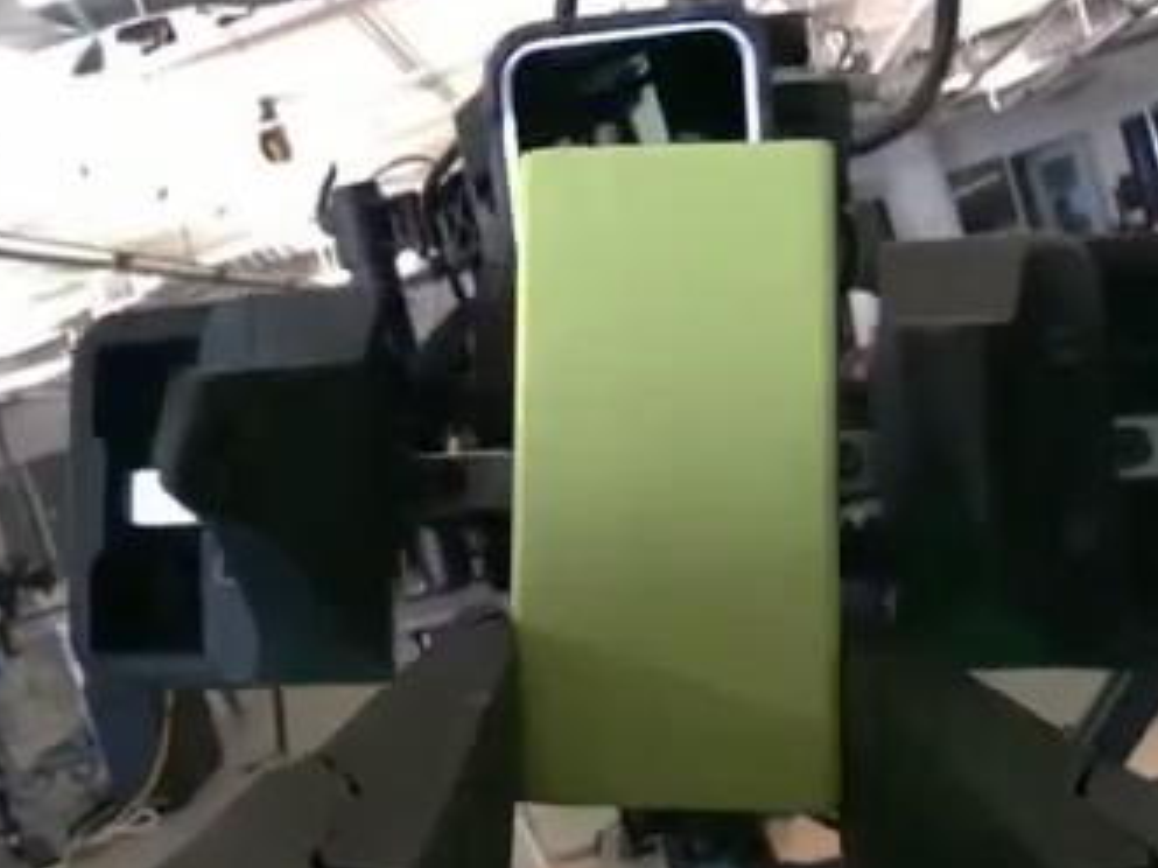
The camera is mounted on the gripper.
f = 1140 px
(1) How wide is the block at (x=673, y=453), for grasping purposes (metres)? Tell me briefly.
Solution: For the block at (x=673, y=453), the width is 0.026 m.
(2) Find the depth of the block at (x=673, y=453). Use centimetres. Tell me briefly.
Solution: From where the picture was taken, the block at (x=673, y=453) is about 9.5 cm away.
